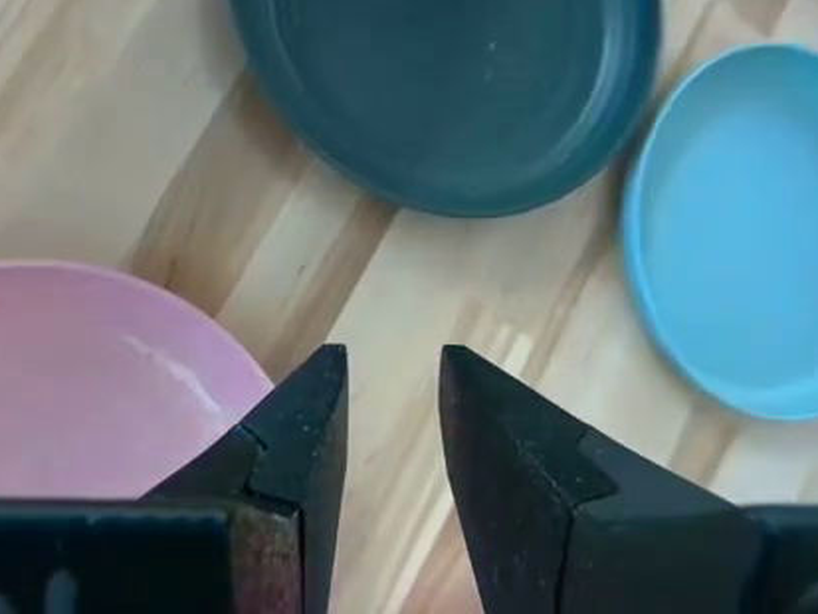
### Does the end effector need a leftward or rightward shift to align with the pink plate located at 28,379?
Pretty sure it's left.

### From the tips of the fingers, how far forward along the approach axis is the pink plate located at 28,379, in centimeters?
11.6 centimeters or so.

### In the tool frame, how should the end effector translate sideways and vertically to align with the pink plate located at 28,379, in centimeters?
Move 13.0 centimeters to the left and 6.8 centimeters down.

